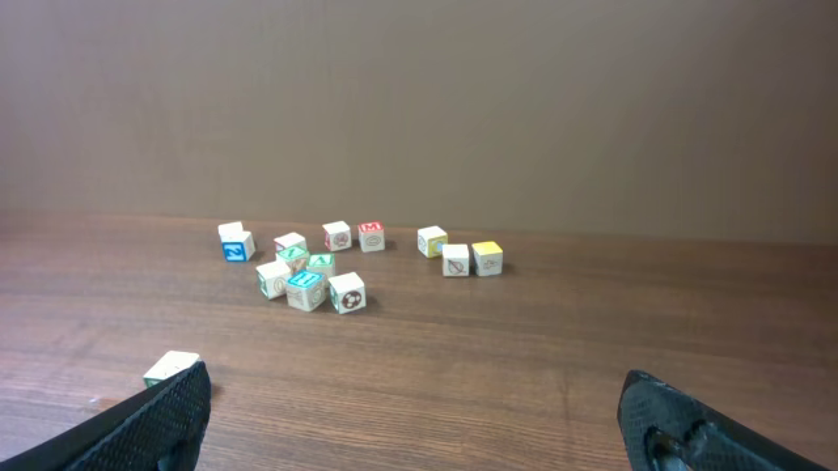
**Question:** What is the remaining forward travel for the fingers to reach the pale cube at pixel (x=275, y=274) in cm? Just the number.
**Answer:** 33.5

**Question:** Is the pale cube at pixel (x=275, y=274) found on the right side of the jaws from the camera's view? Write 1 for yes and 0 for no.
**Answer:** 0

**Question:** Please estimate the fingertips' distance from the cat cube at pixel (x=487, y=249). (Unit: cm) Just the number.
**Answer:** 42.3

